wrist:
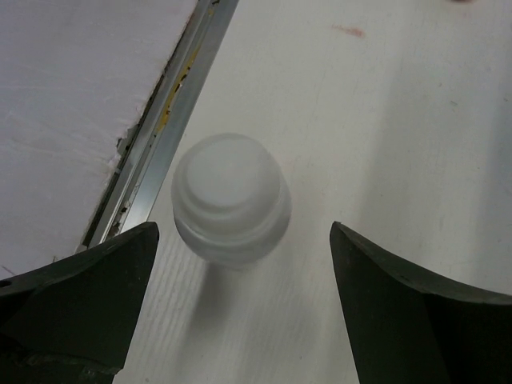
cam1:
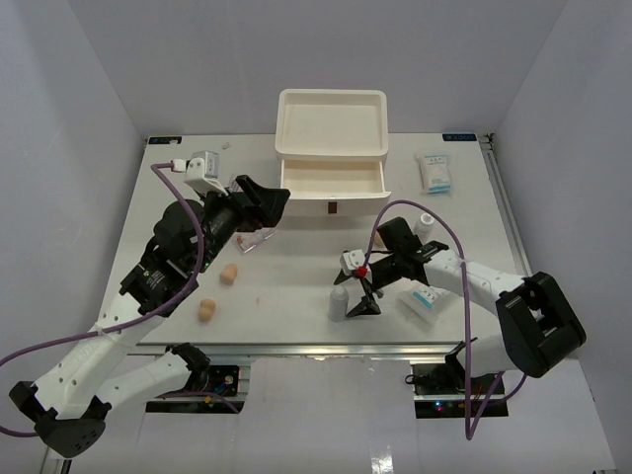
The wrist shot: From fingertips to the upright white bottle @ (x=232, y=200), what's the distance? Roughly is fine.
9 cm.

